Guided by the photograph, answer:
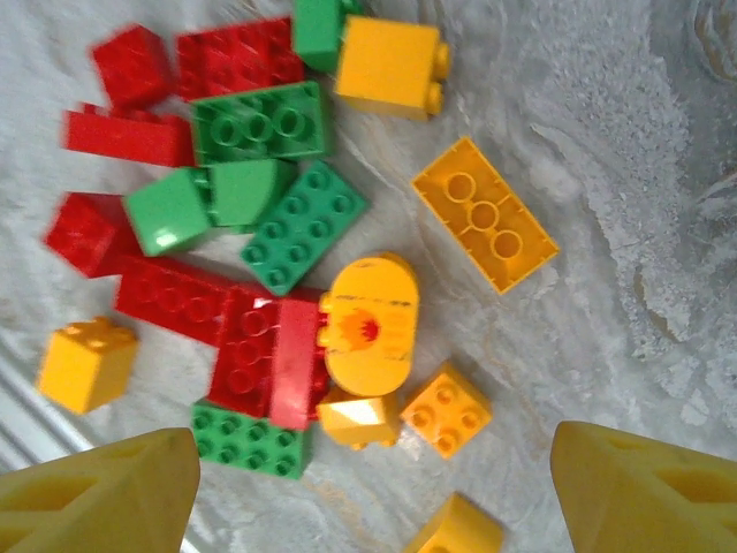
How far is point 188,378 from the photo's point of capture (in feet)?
0.86

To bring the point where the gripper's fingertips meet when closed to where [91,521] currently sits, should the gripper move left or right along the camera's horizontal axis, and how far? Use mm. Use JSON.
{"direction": "left", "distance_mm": 39}

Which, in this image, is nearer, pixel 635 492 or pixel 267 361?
pixel 635 492

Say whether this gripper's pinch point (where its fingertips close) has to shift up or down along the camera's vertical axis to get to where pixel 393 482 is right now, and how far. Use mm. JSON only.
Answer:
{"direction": "down", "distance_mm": 76}

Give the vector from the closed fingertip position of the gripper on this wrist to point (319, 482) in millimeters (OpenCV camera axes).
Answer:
(-30, 80, 159)

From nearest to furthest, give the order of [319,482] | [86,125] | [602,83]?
[602,83]
[86,125]
[319,482]

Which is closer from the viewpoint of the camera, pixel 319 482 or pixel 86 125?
pixel 86 125

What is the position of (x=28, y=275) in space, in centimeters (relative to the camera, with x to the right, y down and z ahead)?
(-21.3, -0.1, 27.8)

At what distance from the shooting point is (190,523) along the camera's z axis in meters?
0.28

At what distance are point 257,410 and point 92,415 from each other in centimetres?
12.8

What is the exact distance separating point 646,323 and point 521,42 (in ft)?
0.46

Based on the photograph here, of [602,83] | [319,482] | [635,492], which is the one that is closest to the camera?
[635,492]

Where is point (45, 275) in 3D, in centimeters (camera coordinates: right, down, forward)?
(-20.0, -0.1, 27.5)

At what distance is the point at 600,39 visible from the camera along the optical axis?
19.5cm

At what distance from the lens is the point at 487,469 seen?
9.09 inches

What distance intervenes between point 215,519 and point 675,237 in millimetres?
292

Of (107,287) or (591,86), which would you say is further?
(107,287)

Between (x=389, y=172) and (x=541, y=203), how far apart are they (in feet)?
0.24

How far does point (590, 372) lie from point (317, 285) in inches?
5.57

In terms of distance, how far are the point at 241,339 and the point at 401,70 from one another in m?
0.15

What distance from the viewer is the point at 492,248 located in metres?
0.20

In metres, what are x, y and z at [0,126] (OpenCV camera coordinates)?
(-0.222, -0.091, 0.267)

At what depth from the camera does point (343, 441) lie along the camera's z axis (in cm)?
22.0

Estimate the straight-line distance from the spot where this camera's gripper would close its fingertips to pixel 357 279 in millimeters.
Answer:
110

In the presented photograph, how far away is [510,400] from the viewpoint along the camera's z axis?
22.4 centimetres

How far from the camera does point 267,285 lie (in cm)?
22.1

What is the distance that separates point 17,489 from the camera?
6.7 centimetres
